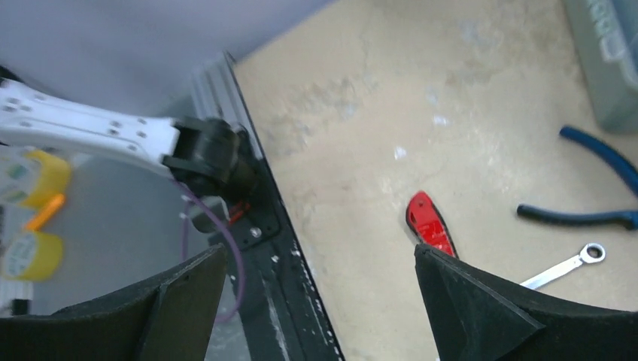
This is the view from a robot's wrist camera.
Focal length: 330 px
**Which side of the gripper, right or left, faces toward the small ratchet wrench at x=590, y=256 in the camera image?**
right

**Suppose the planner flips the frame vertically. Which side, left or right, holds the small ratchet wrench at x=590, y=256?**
right

